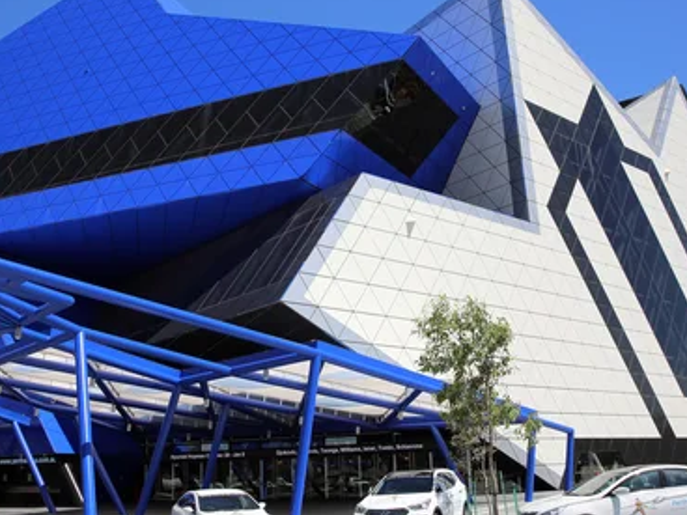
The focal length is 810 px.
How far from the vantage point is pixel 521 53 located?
43488 millimetres

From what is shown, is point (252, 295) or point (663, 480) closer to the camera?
point (663, 480)

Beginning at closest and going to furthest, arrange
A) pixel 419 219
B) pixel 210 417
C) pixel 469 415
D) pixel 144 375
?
pixel 469 415 < pixel 144 375 < pixel 210 417 < pixel 419 219

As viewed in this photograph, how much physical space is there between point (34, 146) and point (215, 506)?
2930 cm

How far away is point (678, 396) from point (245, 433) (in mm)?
23662

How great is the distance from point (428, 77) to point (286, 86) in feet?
21.6

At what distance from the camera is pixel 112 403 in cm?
2875

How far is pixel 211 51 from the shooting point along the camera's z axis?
39.7m

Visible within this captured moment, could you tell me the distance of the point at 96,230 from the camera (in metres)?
38.7

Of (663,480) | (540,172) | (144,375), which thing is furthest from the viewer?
(540,172)

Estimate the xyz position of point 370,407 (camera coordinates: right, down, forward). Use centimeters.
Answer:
(93, 524, 2843)

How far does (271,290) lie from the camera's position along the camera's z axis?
96.1 ft

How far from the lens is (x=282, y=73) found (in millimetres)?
36967

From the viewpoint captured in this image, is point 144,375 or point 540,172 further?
point 540,172

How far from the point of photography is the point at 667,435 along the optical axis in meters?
40.9

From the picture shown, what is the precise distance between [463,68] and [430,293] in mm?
16158

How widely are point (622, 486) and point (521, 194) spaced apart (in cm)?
2698

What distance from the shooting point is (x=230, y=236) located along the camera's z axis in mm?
38199

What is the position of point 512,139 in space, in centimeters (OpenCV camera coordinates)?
(832, -586, 4071)

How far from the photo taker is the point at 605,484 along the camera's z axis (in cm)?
1437

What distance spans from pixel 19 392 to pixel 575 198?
28.7m

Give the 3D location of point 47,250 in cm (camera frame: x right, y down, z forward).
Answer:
(-1507, -34, 4072)

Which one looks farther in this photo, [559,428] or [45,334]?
[559,428]
